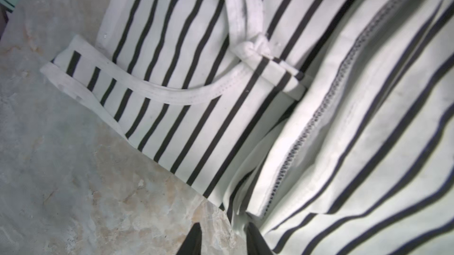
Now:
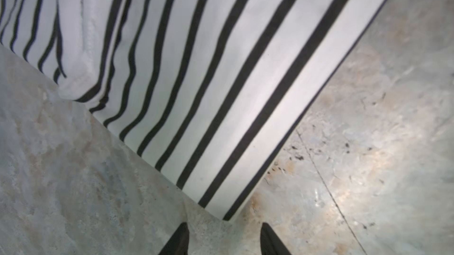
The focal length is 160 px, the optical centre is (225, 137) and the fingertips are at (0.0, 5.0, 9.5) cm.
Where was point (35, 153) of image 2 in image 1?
[111, 228]
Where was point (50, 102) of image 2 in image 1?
[147, 190]
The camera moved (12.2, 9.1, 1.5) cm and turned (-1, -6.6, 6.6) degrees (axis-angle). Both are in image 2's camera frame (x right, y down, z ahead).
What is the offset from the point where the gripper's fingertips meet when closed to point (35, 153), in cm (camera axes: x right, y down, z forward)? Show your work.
In image 1: (111, 228)
Lens distortion: small
With the camera's turn undone = (111, 228) rotated by (1, 6.6, -6.6) degrees = (148, 229)
Disparity in x = 148 − 35 = 113 px
Pixels from centre = 148 − 225 = -77 px
Depth = (focal length × move right − pixels from centre × move ahead) / disparity = (160 × 12.2 − (-77) × 1.5) / 113 = (1952 − (-115.5)) / 113 = 2067.5 / 113 = 18.3 cm
Right of the camera = (x − centre x) × depth / focal length = (35 − 225) × 18.3 / 160 = -21.7 cm
Down from the camera = (y − centre y) × depth / focal length = (153 − 137) × 18.3 / 160 = 1.8 cm
From the fingertips = (right, down, depth) − fingertips = (-21.7, 1.8, 18.3) − (0.0, 5.0, 9.5) = (-21.7, -3.2, 8.8) cm
Between the fingers? no
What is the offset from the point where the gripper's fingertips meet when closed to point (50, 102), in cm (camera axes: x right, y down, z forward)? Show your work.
In image 1: (147, 190)
Lens distortion: small
With the camera's turn undone = (147, 190) rotated by (1, 6.6, -6.6) degrees = (175, 192)
Disparity in x = 175 − 50 = 125 px
Pixels from centre = 175 − 225 = -50 px
Depth = (focal length × move right − pixels from centre × move ahead) / disparity = (160 × 12.2 − (-50) × 1.5) / 125 = (1952 − (-75)) / 125 = 2027 / 125 = 16.2 cm
Right of the camera ≈ -17.7 cm
Down from the camera ≈ -3.3 cm
From the fingertips = (right, down, depth) − fingertips = (-17.7, -3.3, 16.2) − (0.0, 5.0, 9.5) = (-17.7, -8.3, 6.7) cm
Between the fingers? no
